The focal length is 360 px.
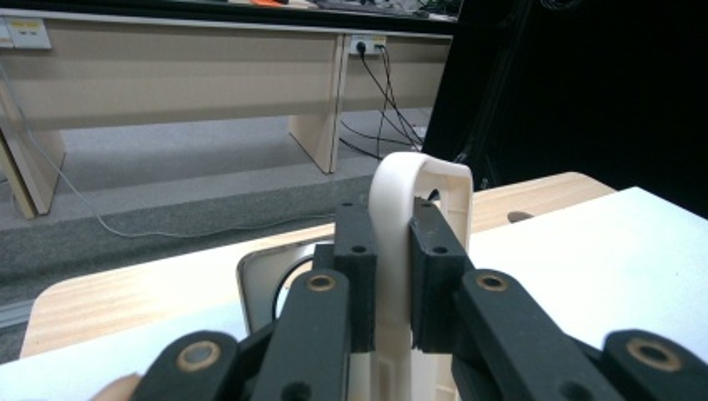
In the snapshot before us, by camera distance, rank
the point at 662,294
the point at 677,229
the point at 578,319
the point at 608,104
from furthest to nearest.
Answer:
the point at 608,104, the point at 677,229, the point at 662,294, the point at 578,319

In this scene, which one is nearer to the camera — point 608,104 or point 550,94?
point 608,104

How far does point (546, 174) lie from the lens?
1.28 meters

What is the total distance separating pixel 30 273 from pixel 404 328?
1521mm

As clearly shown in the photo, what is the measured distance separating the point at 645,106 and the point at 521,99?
1.347 ft

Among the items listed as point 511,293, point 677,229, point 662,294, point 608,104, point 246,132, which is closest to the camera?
point 511,293

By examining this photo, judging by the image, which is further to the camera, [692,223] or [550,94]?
[550,94]

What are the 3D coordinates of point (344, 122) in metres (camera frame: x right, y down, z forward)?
(-0.056, -0.493, 2.293)

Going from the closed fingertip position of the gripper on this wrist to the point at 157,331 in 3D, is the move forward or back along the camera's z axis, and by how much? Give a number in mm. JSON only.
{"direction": "forward", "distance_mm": 167}

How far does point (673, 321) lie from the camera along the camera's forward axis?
346mm

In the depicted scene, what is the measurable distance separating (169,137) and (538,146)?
1849 millimetres

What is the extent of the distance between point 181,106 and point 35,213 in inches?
27.11

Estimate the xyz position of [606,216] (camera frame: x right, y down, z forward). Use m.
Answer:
(0.349, 0.021, 0.496)

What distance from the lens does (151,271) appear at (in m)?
0.36

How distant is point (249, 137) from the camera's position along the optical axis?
6.904ft

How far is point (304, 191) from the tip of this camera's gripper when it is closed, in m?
1.60

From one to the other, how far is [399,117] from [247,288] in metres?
1.70

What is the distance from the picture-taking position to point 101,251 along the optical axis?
49.94 inches

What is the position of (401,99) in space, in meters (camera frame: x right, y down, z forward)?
(0.233, -0.494, 1.763)

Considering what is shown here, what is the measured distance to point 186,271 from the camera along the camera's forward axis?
0.36m

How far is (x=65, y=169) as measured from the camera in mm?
1651

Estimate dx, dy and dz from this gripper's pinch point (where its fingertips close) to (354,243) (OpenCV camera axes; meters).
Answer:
(-0.009, 0.002, -0.030)

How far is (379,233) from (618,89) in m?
1.24

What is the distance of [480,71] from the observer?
53.98 inches

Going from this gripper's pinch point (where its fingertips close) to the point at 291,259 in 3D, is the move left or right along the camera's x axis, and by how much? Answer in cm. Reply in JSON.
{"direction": "left", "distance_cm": 4.1}

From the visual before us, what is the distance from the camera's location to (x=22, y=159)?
127.3 cm
